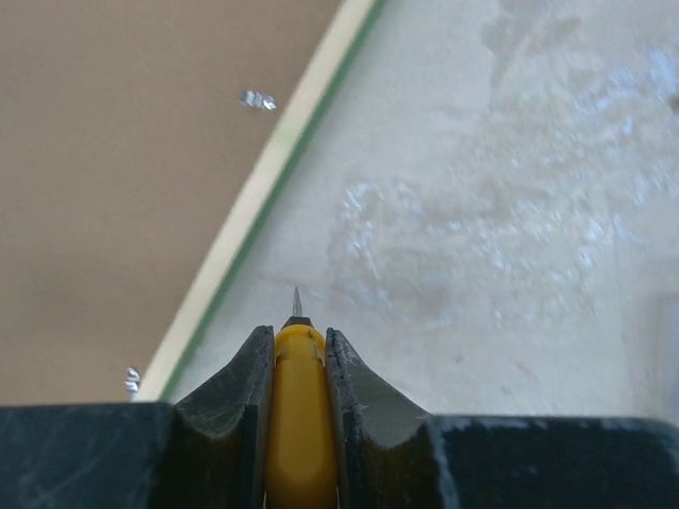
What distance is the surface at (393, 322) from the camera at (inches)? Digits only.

10.7

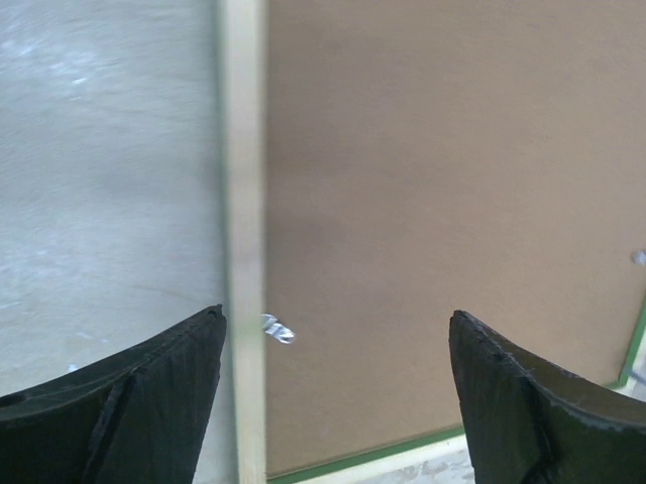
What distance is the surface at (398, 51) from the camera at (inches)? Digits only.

7.8

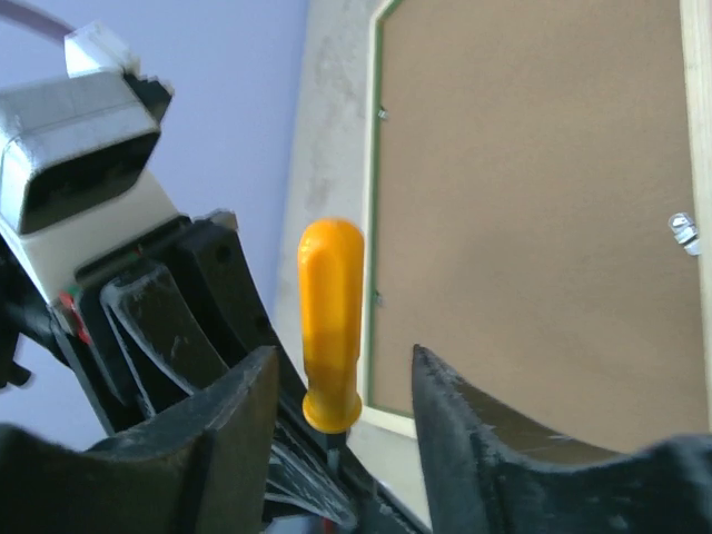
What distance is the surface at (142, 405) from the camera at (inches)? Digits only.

7.0

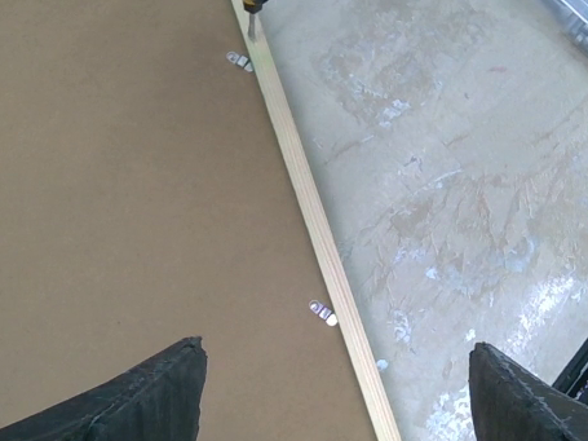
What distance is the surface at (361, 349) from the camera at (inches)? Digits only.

14.8

